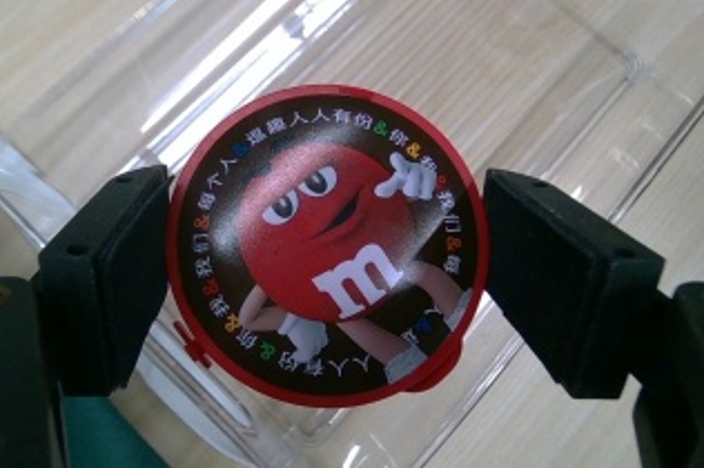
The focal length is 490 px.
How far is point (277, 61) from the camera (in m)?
0.24
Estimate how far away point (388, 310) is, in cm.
8.7
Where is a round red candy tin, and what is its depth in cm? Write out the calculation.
Position in the image: (328, 232)
Edge pixels: (327, 85), (327, 406)
Size in pixels = 406 - 85 = 321 px
Real size ≈ 5.8 cm
Distance from the camera = focal length × real size / size in pixels = 490 × 5.8 / 321 = 8.9 cm
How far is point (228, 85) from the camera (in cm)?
24.1
